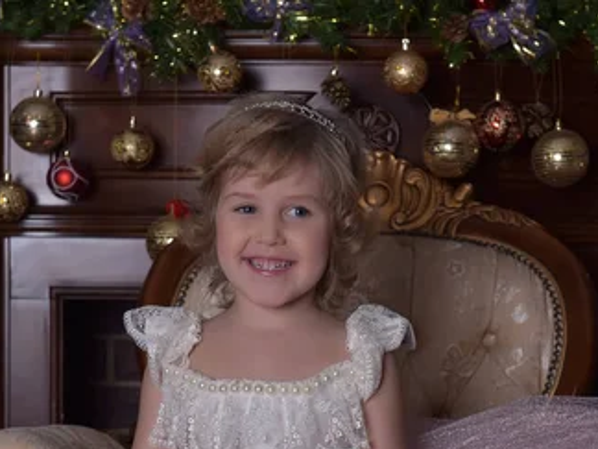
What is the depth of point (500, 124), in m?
3.15
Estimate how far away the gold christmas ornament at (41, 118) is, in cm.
322.1
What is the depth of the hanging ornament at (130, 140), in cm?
322.7
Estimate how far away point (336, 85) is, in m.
3.22
